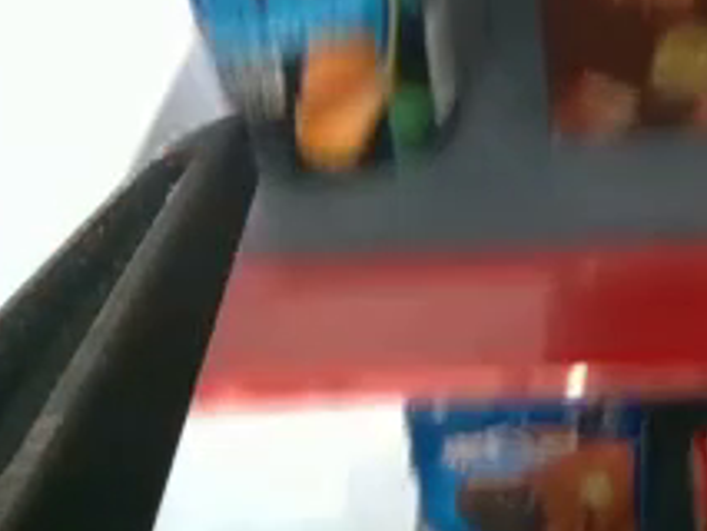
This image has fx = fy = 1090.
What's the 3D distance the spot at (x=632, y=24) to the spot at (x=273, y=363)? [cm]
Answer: 14.1cm
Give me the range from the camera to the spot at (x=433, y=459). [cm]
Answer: 65.0cm
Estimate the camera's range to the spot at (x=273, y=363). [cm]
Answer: 32.6cm
